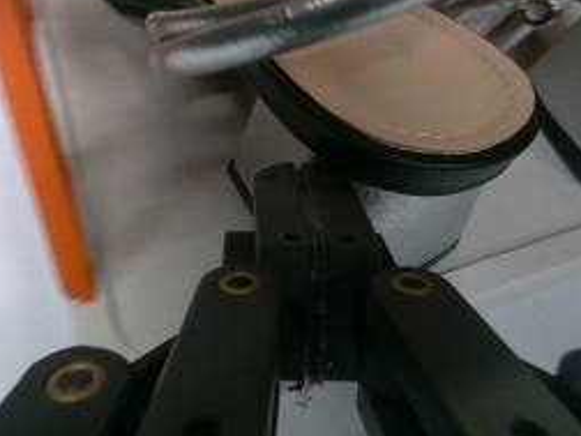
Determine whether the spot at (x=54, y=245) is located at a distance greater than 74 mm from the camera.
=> Yes
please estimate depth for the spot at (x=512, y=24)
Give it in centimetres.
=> In camera coordinates, the spot at (x=512, y=24) has a depth of 13.3 cm.
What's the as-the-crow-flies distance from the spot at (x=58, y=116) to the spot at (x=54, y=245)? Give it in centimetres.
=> distance from the spot at (x=58, y=116) to the spot at (x=54, y=245) is roughly 5.7 cm
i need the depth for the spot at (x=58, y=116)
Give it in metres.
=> The distance from the camera to the spot at (x=58, y=116) is 0.146 m.
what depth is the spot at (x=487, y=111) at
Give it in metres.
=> The camera is separated from the spot at (x=487, y=111) by 0.089 m.
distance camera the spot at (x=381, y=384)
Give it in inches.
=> The depth of the spot at (x=381, y=384) is 3.1 in.
